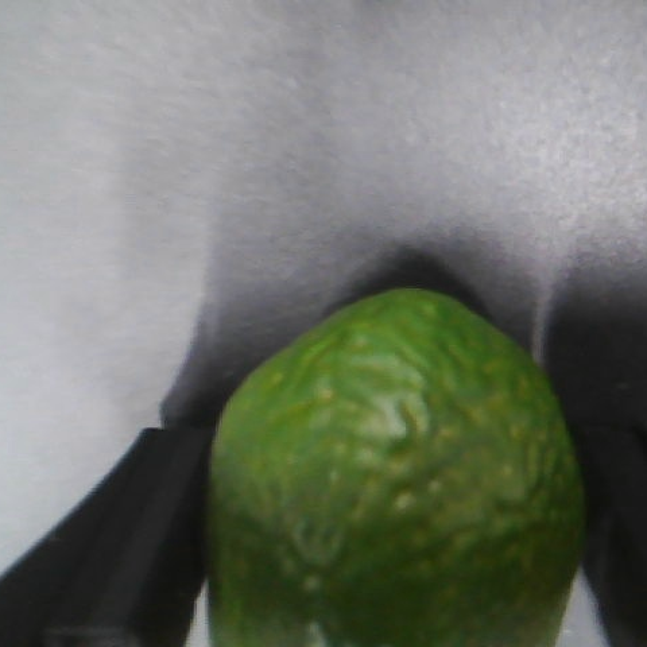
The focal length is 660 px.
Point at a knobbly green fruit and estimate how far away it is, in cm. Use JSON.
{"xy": [396, 495], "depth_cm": 8.0}
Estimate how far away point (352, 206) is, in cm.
10.8
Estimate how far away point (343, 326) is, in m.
0.090
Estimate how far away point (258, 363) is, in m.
0.120
